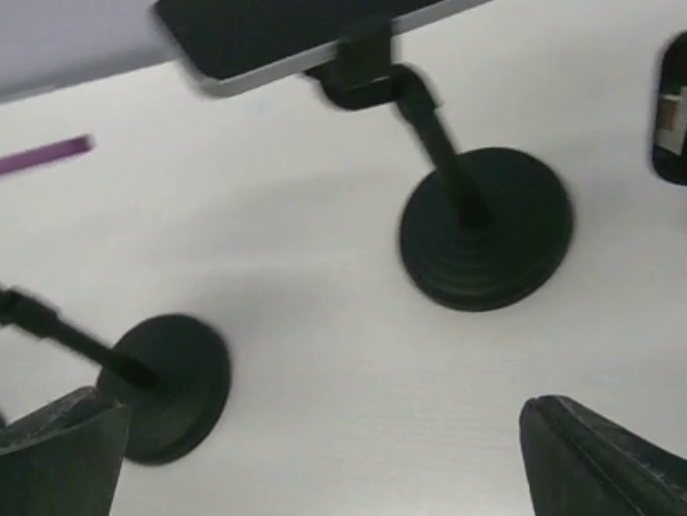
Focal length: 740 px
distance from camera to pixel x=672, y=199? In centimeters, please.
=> Approximately 43.6 cm.
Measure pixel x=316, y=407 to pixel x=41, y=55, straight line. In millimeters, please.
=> Approximately 510 mm.
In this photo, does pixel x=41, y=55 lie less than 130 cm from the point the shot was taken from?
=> Yes.
